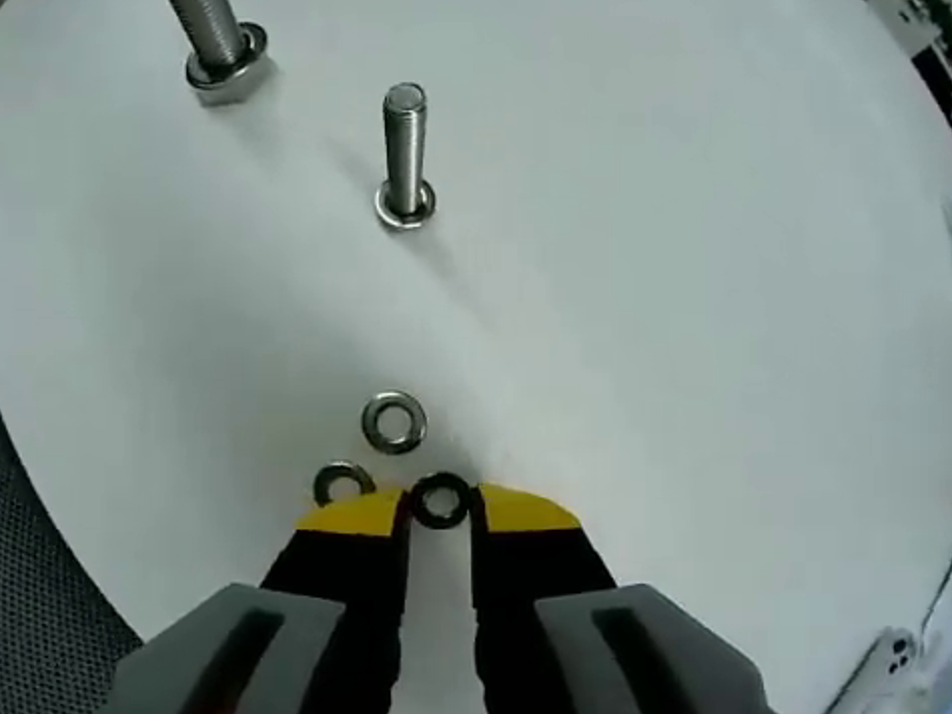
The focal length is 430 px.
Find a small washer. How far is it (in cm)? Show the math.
Pixel: (391, 400)
Opposite edges: (361, 423), (425, 423)
Span in the image = 425 - 361 = 64 px
Real span ≈ 1.9 cm
Depth = focal length * real span / span in the image = 430 * 1.9 / 64 = 12.8 cm
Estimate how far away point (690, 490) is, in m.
0.123
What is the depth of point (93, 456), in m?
0.117
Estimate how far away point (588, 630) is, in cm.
4.6
